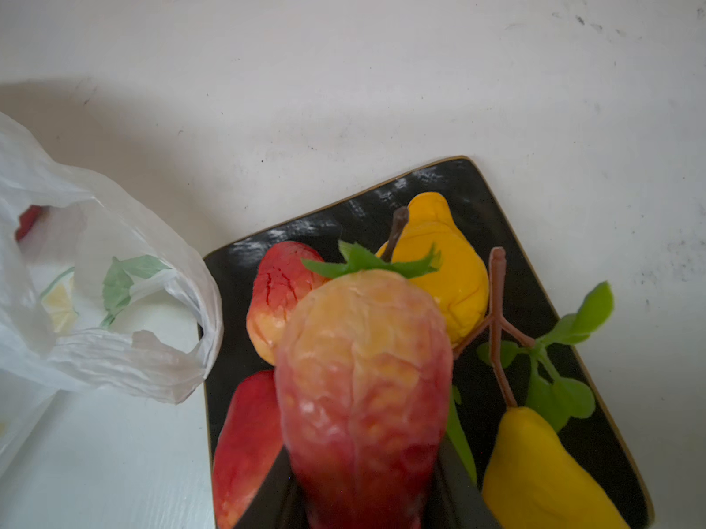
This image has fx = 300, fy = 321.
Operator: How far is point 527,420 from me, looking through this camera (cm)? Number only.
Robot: 12.8
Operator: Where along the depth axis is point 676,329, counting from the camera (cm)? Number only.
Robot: 16.6
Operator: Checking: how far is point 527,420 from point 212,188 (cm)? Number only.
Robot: 26.0
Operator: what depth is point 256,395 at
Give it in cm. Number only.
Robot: 14.9
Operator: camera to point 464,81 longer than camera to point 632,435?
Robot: yep
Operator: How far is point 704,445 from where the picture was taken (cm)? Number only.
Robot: 14.8
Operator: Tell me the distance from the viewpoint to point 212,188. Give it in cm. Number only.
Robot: 25.0
